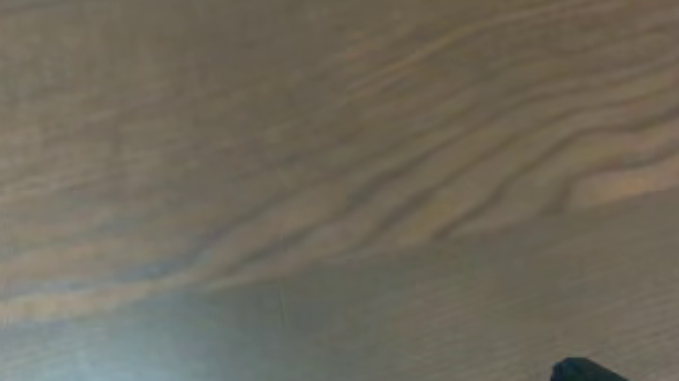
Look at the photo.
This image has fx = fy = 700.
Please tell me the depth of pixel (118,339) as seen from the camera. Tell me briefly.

I'd say 40 cm.

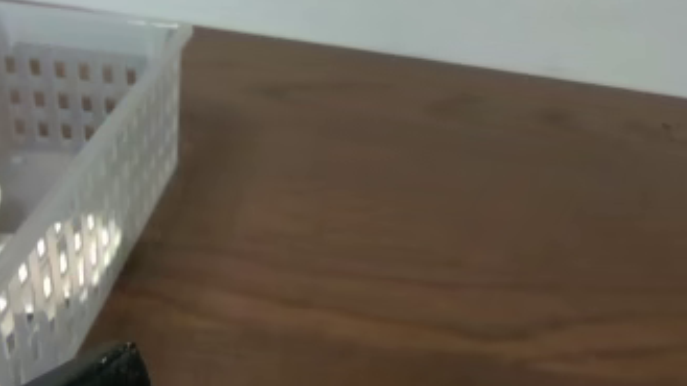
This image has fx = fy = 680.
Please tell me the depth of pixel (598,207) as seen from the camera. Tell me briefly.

I'd say 44 cm.

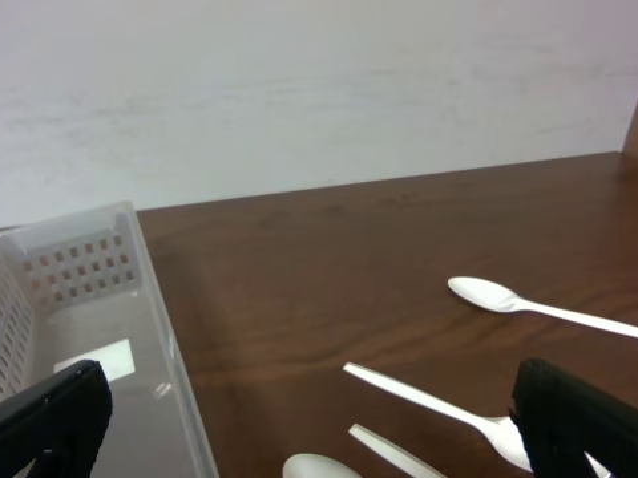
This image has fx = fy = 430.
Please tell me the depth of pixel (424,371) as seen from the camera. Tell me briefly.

I'd say 32 cm.

